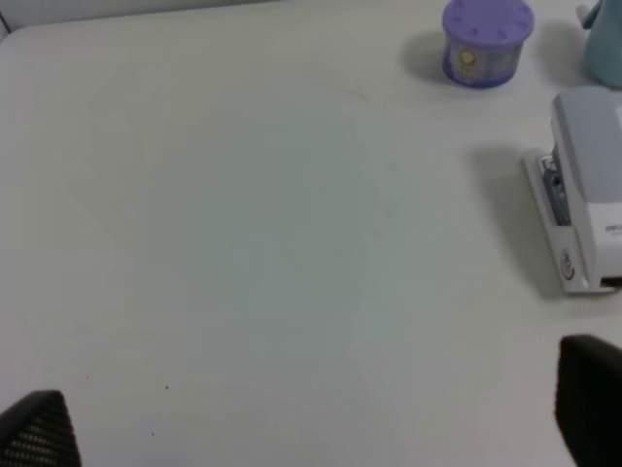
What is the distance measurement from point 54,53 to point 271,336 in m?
0.41

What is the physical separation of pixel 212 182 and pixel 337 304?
0.510 feet

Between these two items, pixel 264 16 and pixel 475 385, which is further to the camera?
pixel 264 16

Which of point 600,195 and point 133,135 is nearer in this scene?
point 600,195

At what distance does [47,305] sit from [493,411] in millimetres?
297

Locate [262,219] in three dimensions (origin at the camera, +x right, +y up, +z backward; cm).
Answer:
(-3.6, 0.8, -44.7)

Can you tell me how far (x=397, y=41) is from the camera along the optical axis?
0.58m

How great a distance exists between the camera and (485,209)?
1.399 ft

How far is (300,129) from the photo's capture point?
20.07 inches

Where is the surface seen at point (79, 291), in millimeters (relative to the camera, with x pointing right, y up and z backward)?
(-161, -43, -415)

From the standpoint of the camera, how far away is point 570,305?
0.37m

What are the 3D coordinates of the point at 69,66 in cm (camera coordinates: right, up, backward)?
(-23.8, 16.2, -59.0)

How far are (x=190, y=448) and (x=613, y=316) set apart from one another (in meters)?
0.27

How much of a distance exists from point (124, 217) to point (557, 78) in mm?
385

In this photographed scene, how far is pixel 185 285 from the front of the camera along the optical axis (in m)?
0.41

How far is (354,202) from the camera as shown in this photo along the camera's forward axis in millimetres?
451

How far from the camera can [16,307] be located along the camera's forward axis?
411mm

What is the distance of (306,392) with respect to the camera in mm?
356

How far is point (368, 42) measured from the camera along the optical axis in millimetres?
584

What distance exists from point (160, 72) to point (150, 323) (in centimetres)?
28.3

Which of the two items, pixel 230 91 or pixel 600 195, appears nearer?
pixel 600 195
